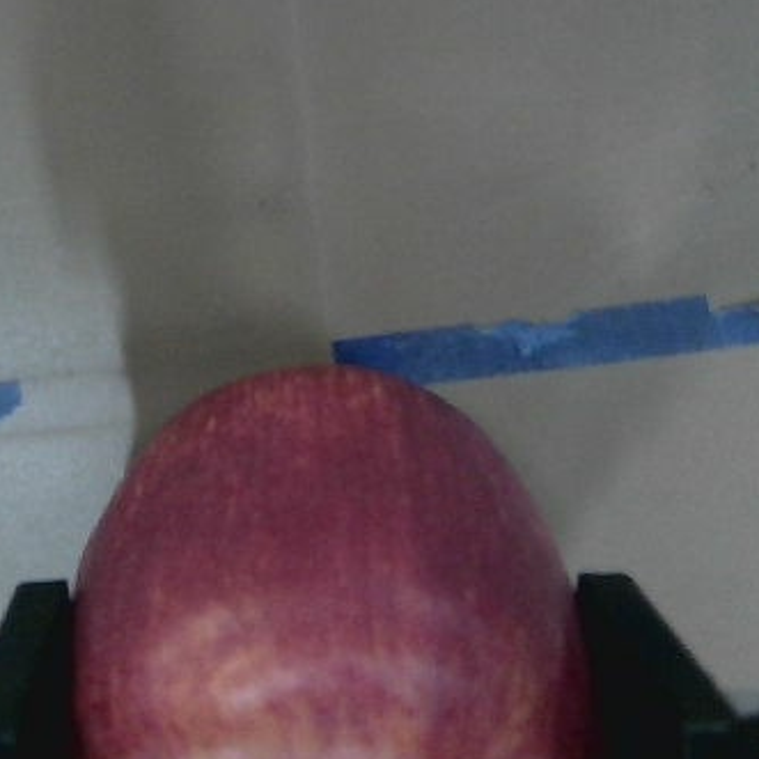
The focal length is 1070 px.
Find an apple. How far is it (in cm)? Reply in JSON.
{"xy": [324, 595], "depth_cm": 12.7}
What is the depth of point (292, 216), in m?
0.161
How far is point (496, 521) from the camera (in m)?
0.142
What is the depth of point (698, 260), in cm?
16.3
